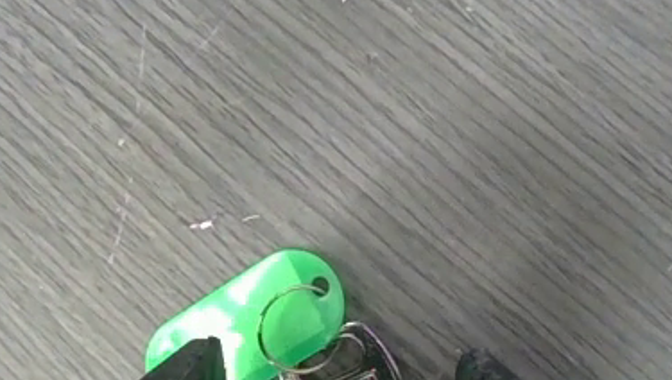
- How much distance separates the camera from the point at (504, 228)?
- 15.1 cm from the camera.
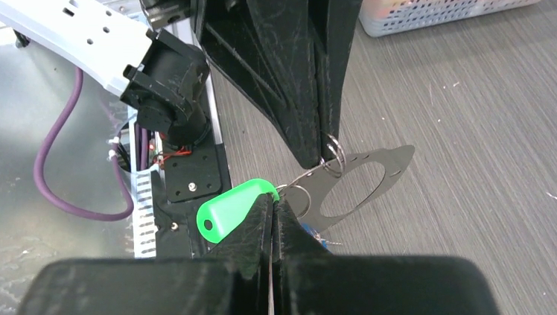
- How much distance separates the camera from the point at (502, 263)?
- 34.9 cm from the camera.
